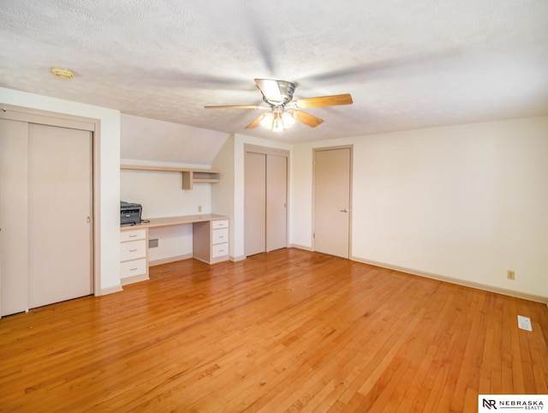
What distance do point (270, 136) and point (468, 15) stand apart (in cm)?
372

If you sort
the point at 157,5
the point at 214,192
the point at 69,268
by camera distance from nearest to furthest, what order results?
the point at 157,5 < the point at 69,268 < the point at 214,192

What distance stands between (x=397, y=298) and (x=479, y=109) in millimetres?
2431

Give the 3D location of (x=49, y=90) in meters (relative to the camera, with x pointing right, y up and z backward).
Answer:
(-2.26, 1.17, -2.69)

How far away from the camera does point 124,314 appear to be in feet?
9.54

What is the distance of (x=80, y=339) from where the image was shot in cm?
244

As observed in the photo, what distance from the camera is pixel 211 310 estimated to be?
9.96ft

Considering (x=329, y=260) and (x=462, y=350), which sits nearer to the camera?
(x=462, y=350)

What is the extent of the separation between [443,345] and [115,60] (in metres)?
3.62

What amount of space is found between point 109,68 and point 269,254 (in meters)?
4.08

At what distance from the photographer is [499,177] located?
3559 mm

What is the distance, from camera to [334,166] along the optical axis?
5.20m

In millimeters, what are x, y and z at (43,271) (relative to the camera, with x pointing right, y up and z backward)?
(-2608, -731, -3020)

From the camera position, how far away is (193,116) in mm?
3543

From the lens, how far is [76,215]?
3193mm

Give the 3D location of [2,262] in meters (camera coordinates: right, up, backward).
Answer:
(-2.80, -0.58, -2.75)

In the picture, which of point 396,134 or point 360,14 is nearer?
point 360,14

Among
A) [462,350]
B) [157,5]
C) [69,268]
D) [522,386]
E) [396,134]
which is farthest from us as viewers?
[396,134]

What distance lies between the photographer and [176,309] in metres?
3.04

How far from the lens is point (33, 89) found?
267cm

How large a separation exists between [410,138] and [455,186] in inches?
39.1

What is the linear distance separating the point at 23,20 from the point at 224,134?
3.24 m
